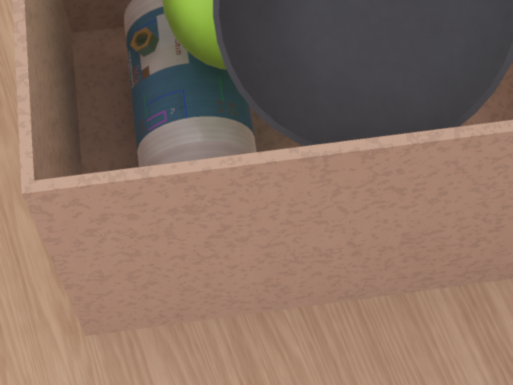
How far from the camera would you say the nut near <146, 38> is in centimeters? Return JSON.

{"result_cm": 60.1}

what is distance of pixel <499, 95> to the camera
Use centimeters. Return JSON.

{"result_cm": 65.1}

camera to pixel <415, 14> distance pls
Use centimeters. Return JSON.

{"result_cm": 51.6}

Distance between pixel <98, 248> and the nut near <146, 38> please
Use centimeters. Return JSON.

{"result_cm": 15.3}

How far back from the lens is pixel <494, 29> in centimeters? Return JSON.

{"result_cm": 49.5}

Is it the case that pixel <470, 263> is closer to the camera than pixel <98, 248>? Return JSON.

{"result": false}

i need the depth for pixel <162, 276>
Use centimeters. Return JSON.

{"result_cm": 53.2}

